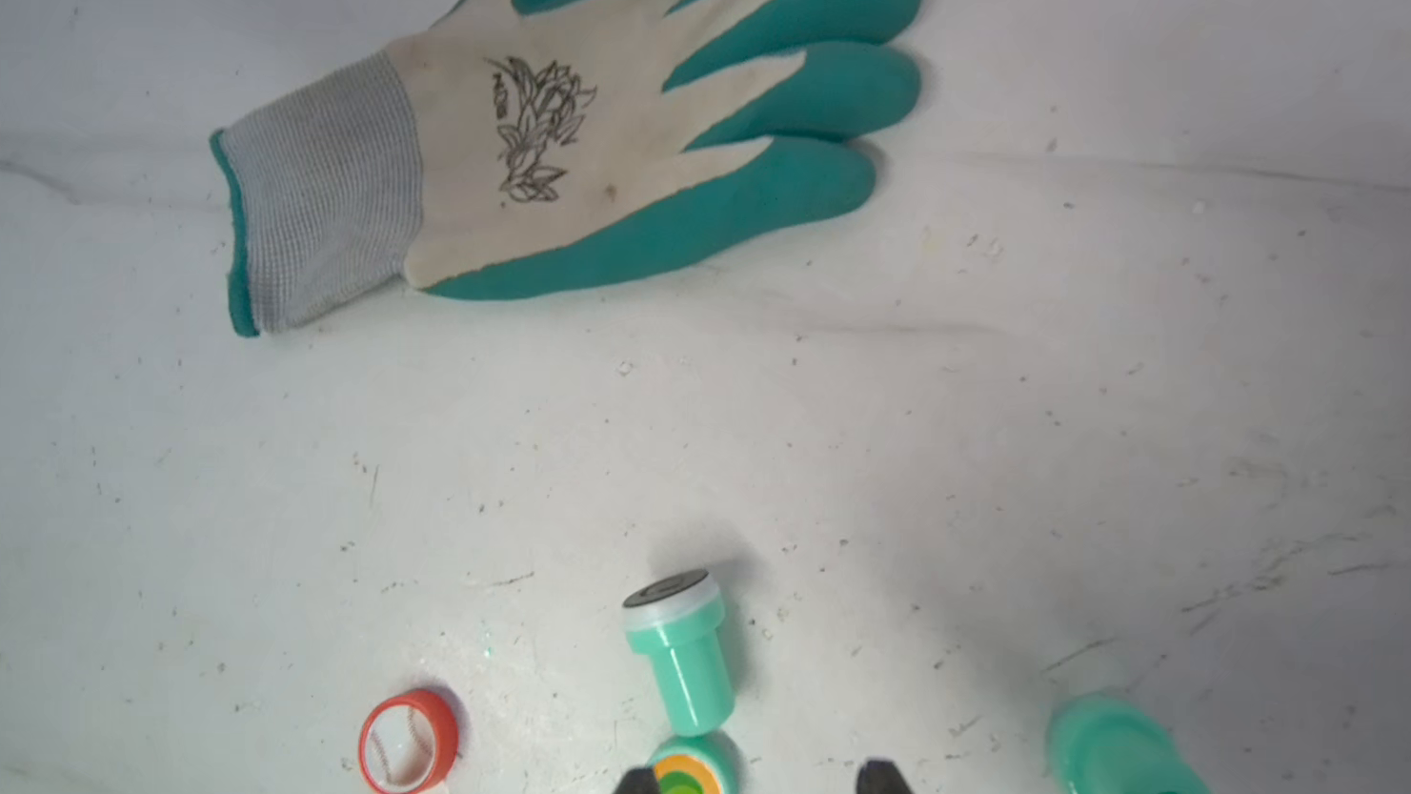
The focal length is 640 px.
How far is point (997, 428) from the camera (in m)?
0.174
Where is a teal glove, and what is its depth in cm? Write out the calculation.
Location: (614, 121)
Edges: (216, 133), (894, 35)
Span in the image = √((894 − 216)² + (133 − 35)²) = 685 px
Actual span ≈ 22.1 cm
Distance = focal length × actual span / span in the image = 640 × 22.1 / 685 = 20.6 cm
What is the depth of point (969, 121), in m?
0.188
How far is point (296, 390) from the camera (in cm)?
21.1
